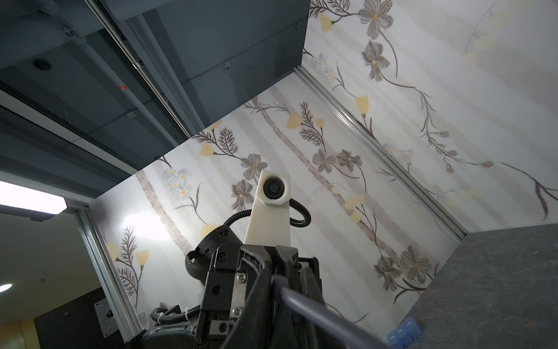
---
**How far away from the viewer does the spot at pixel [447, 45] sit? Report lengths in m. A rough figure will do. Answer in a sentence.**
Judging by eye, the spot at pixel [447, 45] is 0.49m from the camera.

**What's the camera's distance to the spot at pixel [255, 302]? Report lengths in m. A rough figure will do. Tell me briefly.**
The depth of the spot at pixel [255, 302] is 0.07m.

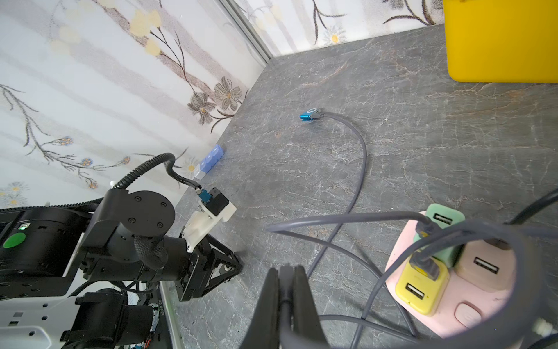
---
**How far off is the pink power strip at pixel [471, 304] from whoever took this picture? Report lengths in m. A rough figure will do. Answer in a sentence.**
Measured from the camera, the pink power strip at pixel [471, 304] is 0.16m away.

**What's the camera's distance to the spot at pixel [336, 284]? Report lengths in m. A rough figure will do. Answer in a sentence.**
The spot at pixel [336, 284] has a depth from the camera of 0.26m.

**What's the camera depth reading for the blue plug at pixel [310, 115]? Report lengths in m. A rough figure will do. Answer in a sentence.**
In camera coordinates, the blue plug at pixel [310, 115] has a depth of 0.41m.

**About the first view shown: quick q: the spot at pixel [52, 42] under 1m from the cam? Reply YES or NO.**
NO

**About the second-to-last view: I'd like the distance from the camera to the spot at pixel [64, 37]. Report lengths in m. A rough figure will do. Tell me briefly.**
The camera depth at the spot at pixel [64, 37] is 1.30m.

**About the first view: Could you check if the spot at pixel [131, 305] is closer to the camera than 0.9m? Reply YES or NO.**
YES

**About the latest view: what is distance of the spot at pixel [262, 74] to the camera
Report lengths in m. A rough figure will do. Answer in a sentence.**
The distance from the camera to the spot at pixel [262, 74] is 0.72m.

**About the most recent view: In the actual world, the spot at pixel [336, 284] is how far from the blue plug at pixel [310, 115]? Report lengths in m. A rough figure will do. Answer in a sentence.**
The distance of the spot at pixel [336, 284] from the blue plug at pixel [310, 115] is about 0.29m.

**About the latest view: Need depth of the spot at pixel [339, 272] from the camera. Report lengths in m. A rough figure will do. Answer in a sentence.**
The camera is separated from the spot at pixel [339, 272] by 0.26m.

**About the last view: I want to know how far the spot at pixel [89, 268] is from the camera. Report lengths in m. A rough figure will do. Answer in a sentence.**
The spot at pixel [89, 268] has a depth from the camera of 0.22m.

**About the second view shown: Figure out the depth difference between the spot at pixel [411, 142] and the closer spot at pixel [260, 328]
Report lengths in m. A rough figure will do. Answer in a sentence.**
The extra depth of the spot at pixel [411, 142] over the spot at pixel [260, 328] is 0.22m.

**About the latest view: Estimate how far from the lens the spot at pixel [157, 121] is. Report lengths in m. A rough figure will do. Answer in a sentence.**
The z-distance from the camera to the spot at pixel [157, 121] is 0.62m.

